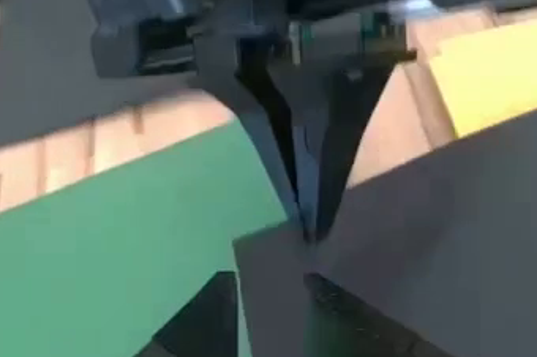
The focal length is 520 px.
**Question:** How should I move — left/right, up/down — so the gripper aims at the yellow sheet at <509, 68> (centimetres)?
**Answer:** Approximately 18.1 cm right and 2.4 cm up.

**Question:** what's the forward distance to the yellow sheet at <509, 68> from the fingertips along the approach axis
Give it in centimetres.
**Answer:** 26.4 cm along the approach axis.

**Question:** Report fingertip-to-black sheet at <46, 92> range. Give it in centimetres.
**Answer:** Close to 42.5 cm.

**Question:** which way to nudge the arm for the green sheet at <75, 270>, left or right
**Answer:** Easy: left.

**Question:** If the gripper moves 52 cm in the direction it points, is it still short of the green sheet at <75, 270>, or not? Answer yes or no.
**Answer:** no

